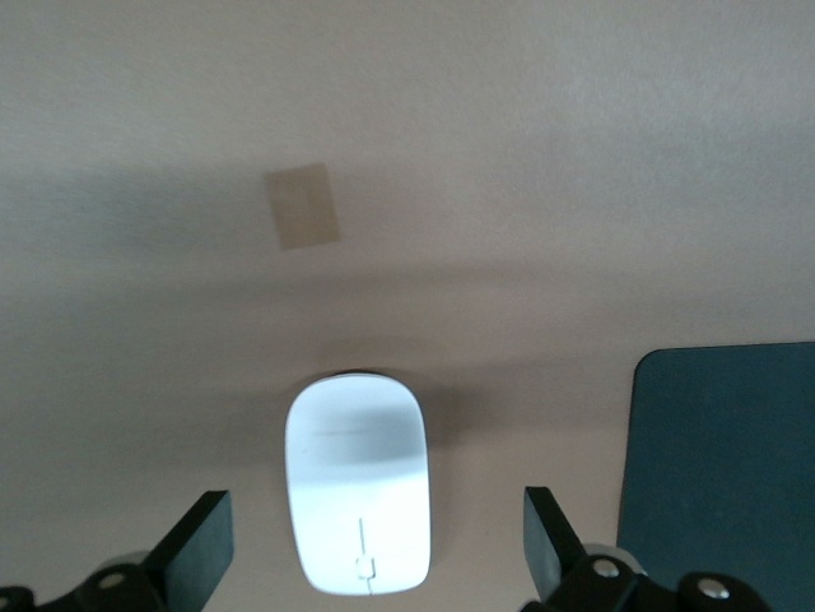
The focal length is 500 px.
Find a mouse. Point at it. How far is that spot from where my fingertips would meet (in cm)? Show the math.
Where the fingertips would meet: pixel (380, 498), depth ≈ 16.4 cm
Mouse: pixel (358, 478), depth ≈ 20.8 cm
Forward = object depth - fingertip depth = 20.8 - 16.4 = 4.4 cm
Right of the fingertips ≈ -1.2 cm
Down from the fingertips ≈ 0.8 cm
Distance = √(forward² + right² + down²) = √(4.4² + (-1.2)² + 0.8²) = 4.6 cm
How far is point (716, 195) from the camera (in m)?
0.19
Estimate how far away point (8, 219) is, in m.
0.19
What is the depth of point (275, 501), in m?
0.23
